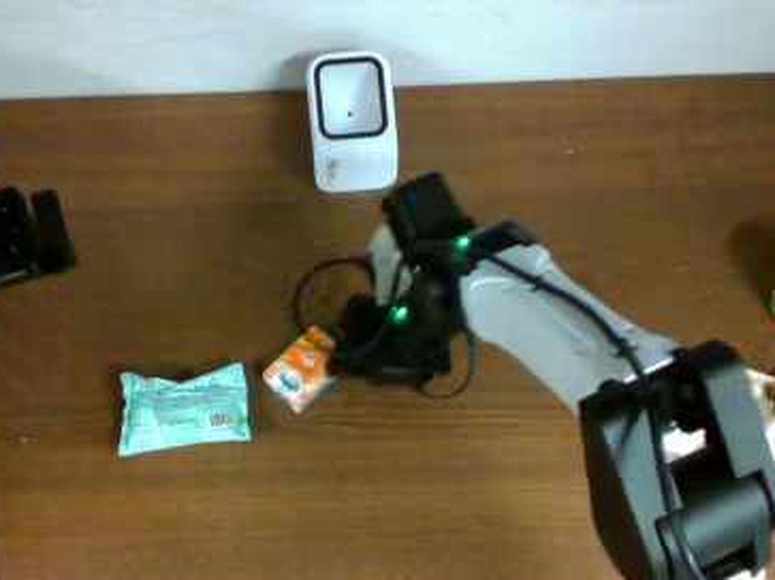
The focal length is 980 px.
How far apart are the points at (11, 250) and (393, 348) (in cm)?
32.2
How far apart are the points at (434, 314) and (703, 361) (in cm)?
24.3
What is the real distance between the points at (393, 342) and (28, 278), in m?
0.304
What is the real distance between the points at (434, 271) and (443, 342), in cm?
12.4
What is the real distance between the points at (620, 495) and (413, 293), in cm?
33.3
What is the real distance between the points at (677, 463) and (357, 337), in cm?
34.0
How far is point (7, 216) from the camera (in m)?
0.739
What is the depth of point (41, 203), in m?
0.766
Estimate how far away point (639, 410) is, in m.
0.526
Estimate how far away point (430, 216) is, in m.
0.773
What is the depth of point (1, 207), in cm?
74.0
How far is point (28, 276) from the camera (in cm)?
74.7
